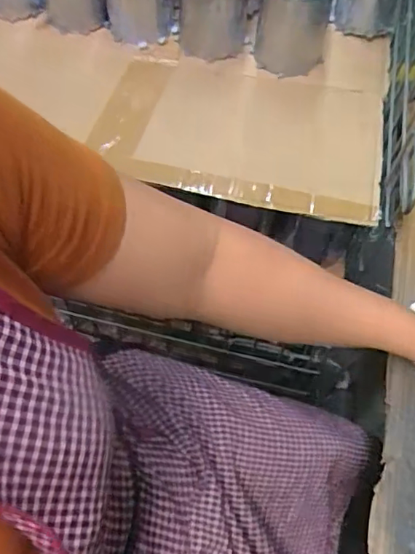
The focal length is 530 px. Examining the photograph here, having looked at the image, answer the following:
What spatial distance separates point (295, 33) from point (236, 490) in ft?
2.003

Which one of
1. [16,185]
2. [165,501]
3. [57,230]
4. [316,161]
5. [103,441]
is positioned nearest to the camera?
[16,185]

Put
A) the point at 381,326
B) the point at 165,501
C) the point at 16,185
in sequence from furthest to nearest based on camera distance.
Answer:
the point at 165,501 → the point at 381,326 → the point at 16,185

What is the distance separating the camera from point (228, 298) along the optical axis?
0.409 meters

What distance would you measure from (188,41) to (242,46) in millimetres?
94

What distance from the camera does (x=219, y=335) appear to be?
0.937 meters

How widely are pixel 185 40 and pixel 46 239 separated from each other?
601 mm

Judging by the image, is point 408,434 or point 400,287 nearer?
point 408,434

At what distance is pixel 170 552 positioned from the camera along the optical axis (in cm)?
51.7

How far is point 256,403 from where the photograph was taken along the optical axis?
646mm

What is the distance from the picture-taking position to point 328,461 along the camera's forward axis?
675 millimetres

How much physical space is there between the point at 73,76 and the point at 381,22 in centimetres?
43.7

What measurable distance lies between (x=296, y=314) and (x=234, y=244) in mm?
81

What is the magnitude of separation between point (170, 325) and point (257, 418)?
0.357 meters

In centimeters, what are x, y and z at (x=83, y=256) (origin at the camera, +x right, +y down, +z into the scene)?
(-7.4, -1.2, 31.2)

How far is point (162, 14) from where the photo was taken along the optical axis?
0.708 meters

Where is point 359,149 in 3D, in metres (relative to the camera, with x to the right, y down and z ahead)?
(0.192, -0.162, 0.674)

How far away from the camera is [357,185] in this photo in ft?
2.153

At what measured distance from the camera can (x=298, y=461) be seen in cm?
65.1

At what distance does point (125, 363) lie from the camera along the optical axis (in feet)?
1.915

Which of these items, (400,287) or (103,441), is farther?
(400,287)

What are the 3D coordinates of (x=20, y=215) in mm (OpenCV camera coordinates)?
(-98, -32, 273)
